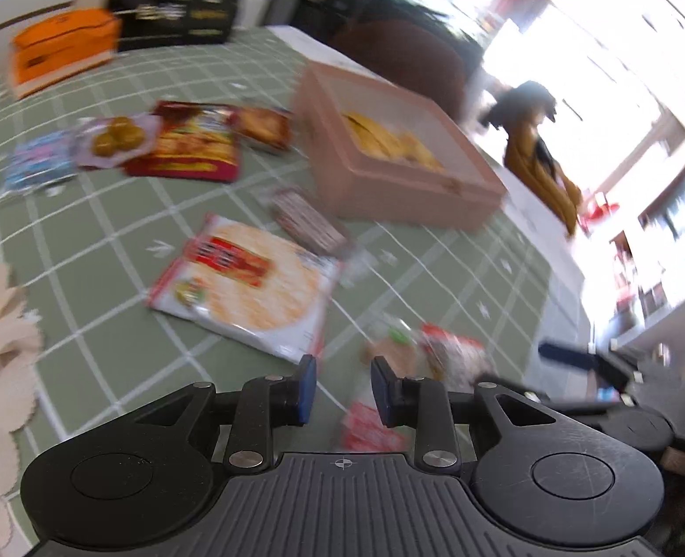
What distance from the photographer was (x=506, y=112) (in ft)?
5.600

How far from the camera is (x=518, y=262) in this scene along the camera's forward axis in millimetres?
382

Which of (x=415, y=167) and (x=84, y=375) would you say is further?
(x=415, y=167)

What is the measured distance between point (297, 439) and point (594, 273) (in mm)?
3581

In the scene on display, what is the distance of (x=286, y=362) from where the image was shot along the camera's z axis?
0.613 ft

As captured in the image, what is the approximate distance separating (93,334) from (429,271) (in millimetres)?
266

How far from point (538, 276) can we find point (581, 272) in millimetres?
184

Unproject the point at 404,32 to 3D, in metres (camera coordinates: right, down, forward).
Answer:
(0.217, -0.867, 0.906)

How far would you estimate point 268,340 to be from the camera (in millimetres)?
176

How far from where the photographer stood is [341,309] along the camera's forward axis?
0.743 ft

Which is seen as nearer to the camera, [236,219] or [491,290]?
[236,219]

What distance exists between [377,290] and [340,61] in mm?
555

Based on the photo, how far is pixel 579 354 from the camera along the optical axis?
21.4 cm

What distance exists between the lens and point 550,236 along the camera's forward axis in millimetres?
482

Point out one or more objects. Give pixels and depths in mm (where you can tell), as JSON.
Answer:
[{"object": "red-and-white packet", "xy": [367, 428], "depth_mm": 177}, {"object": "large rice cracker packet", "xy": [249, 280], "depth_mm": 191}, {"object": "open pink box", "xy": [407, 200], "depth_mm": 285}, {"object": "beige doily", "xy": [7, 337]}, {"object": "red packet", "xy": [192, 143], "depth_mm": 246}, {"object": "dark striped packet", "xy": [306, 218], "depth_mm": 263}]

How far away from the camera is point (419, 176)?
26.5cm

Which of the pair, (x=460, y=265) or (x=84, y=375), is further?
(x=460, y=265)

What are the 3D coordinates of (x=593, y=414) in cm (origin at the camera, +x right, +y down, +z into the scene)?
(14.6, 7.8, 13.7)
